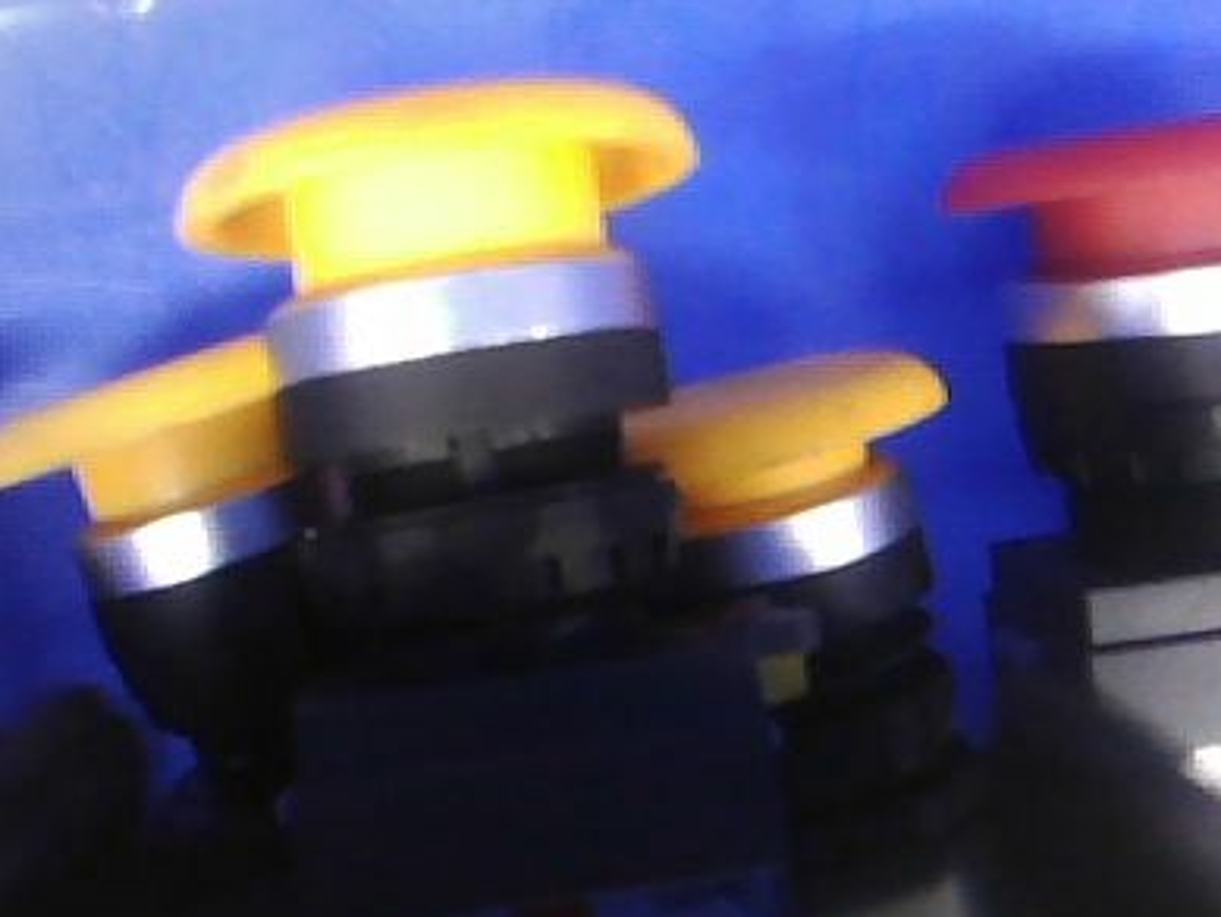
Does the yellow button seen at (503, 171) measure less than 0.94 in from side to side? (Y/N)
Y
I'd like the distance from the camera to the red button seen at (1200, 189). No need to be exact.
5 in
